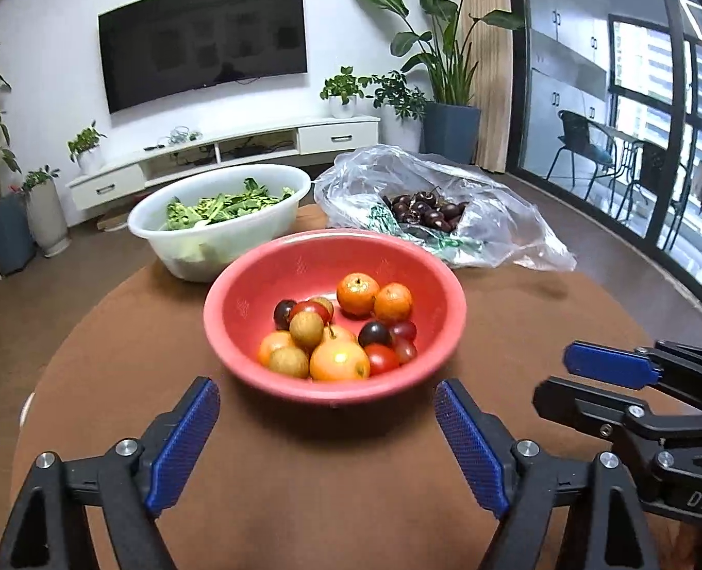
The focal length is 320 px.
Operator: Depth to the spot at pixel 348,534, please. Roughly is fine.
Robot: 14 centimeters
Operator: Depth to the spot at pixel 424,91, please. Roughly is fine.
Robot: 202 centimeters
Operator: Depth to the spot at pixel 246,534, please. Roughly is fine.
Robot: 14 centimeters
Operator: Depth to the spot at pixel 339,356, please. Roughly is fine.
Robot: 20 centimeters
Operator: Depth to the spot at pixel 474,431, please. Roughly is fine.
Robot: 8 centimeters
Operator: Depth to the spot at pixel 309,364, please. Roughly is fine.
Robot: 21 centimeters
